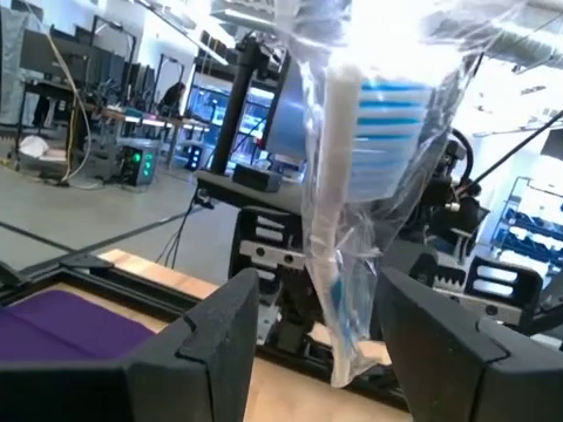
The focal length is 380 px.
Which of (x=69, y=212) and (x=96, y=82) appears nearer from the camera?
(x=69, y=212)

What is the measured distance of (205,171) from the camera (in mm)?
1138

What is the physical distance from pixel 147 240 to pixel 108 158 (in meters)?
1.89

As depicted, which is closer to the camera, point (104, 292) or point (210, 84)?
point (104, 292)

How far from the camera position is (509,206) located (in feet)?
14.53

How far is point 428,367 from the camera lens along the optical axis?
0.08m

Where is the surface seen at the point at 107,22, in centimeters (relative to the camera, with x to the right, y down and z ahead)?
(-222.1, -239.9, 481.3)

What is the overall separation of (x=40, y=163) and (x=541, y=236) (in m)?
5.61

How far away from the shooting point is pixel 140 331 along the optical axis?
1.696 ft

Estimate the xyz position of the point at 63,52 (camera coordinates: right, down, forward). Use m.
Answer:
(-2.303, -1.681, 3.988)

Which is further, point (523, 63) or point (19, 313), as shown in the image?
point (523, 63)

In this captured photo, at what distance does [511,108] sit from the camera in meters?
4.39

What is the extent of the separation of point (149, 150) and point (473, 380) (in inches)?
195.90

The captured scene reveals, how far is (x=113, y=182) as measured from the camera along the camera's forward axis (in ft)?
14.72

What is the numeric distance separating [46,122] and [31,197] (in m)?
1.57

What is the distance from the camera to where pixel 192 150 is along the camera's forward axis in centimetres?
541.6

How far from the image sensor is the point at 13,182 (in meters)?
3.52
